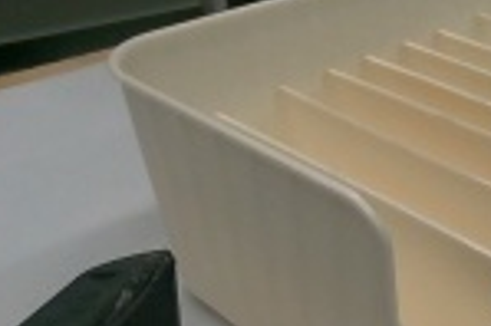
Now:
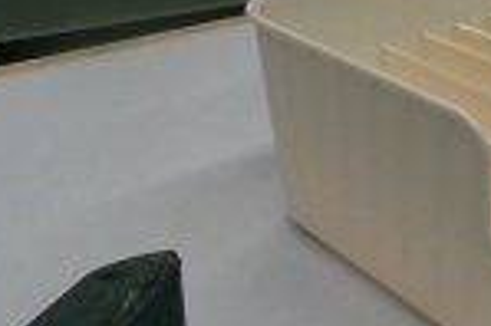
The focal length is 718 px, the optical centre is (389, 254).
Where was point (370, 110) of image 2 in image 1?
[253, 184]
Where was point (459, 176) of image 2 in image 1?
[358, 264]
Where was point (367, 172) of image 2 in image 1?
[258, 251]
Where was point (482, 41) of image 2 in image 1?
[395, 75]
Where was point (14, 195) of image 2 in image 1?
out of view
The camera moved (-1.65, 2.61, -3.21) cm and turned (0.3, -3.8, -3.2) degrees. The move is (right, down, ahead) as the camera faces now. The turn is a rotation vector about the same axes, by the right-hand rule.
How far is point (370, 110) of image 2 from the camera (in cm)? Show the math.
Match in image 1: (253, 184)
Lens distortion: small
Without the rotation = (253, 184) rotated by (-0.3, 3.8, 3.2) degrees = (306, 182)
Parallax in y = 182 - 110 = 72 px
Pixels from centre = 182 - 254 = -72 px
Depth = (focal length × move down - pixels from centre × move ahead) / parallax = (718 × 2.61 - (-72) × (-3.21)) / 72 = (1873.98 - 231.12) / 72 = 1642.86 / 72 = 22.8 cm
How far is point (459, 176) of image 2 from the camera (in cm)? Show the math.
Match in image 1: (358, 264)
Lens distortion: small
Without the rotation = (358, 264) rotated by (-0.3, 3.8, 3.2) degrees = (405, 267)
Parallax in y = 267 - 176 = 91 px
Pixels from centre = 267 - 254 = 13 px
Depth = (focal length × move down - pixels from centre × move ahead) / parallax = (718 × 2.61 - 13 × (-3.21)) / 91 = (1873.98 - (-41.73)) / 91 = 1915.71 / 91 = 21.1 cm
